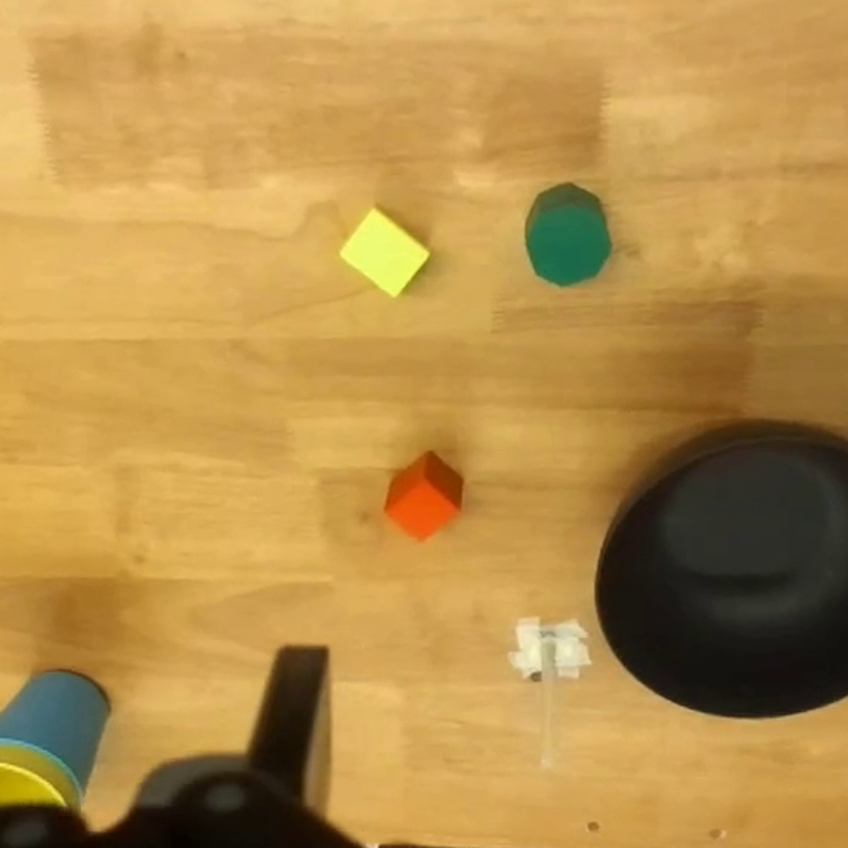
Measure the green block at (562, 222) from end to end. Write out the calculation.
Actual size ≈ 4.6 cm
Opposite edges: (554, 187), (578, 282)
Size in pixels = √((578 - 554)² + (282 - 187)²) = 98 px
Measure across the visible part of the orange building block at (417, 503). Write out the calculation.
Actual size ≈ 4.2 cm
Opposite edges: (397, 524), (451, 470)
Size in pixels = √((451 - 397)² + (524 - 470)²) = 76 px
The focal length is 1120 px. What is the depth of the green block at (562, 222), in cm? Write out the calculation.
Distance from the camera = focal length · actual size / size in pixels = 1120 · 4.6 / 98 = 52.6 cm
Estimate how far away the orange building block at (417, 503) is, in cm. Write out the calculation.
Distance from the camera = focal length · actual size / size in pixels = 1120 · 4.2 / 76 = 61.9 cm
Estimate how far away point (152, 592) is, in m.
0.690
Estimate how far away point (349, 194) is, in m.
0.552
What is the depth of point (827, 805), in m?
0.725
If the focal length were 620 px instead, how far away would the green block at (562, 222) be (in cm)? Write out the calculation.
Distance from the camera = focal length · actual size / size in pixels = 620 · 4.6 / 98 = 29.1 cm
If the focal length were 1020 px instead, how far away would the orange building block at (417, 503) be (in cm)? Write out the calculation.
Distance from the camera = focal length · actual size / size in pixels = 1020 · 4.2 / 76 = 56.4 cm
